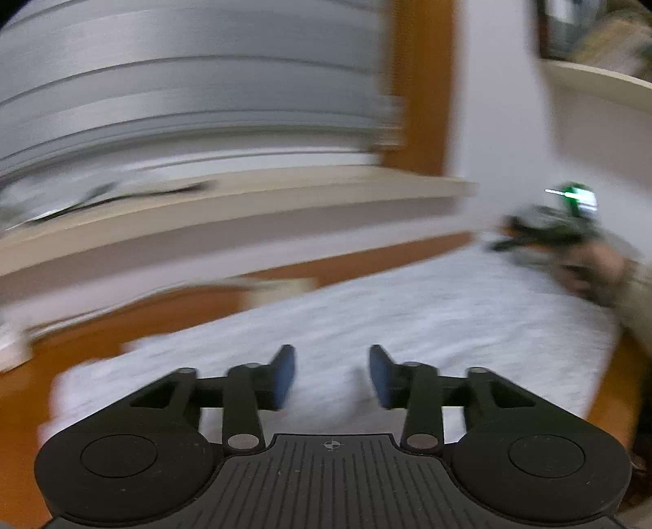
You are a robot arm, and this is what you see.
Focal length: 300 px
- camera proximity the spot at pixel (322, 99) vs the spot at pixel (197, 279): The spot at pixel (197, 279)
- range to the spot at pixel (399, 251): 0.454m
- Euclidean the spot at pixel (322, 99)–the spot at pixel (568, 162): 0.787m
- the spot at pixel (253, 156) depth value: 0.398m
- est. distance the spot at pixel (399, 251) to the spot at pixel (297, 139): 0.229m
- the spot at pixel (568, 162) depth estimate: 0.670m
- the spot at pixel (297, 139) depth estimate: 0.419m
